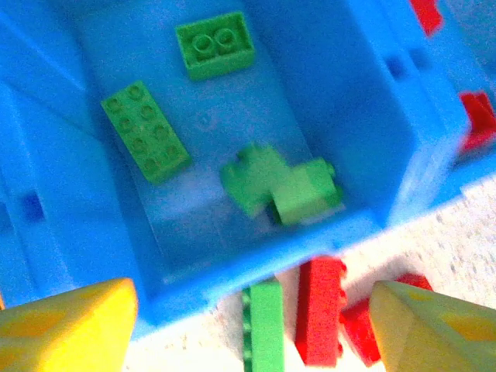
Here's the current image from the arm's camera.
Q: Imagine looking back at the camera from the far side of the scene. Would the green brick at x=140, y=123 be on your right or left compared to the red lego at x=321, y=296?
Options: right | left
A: right
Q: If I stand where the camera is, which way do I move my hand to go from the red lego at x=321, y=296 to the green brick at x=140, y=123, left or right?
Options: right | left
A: left
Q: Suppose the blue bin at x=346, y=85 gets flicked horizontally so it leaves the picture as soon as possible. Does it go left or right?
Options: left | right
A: right
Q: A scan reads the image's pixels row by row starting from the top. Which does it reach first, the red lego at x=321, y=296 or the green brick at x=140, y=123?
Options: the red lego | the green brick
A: the green brick
